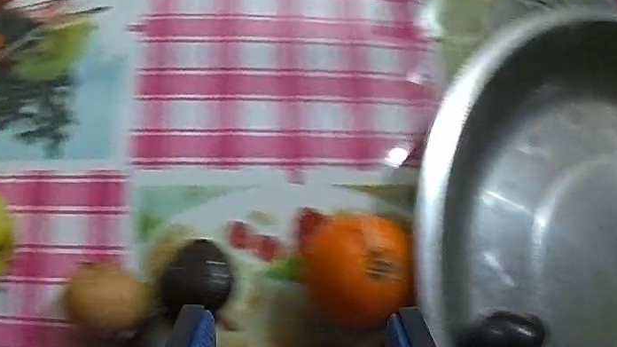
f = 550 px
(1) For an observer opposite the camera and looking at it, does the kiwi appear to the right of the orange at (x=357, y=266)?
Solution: yes
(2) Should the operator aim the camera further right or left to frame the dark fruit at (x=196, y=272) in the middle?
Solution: left
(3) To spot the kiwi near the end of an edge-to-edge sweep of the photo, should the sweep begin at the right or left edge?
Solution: right
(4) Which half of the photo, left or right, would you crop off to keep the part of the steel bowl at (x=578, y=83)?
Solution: left
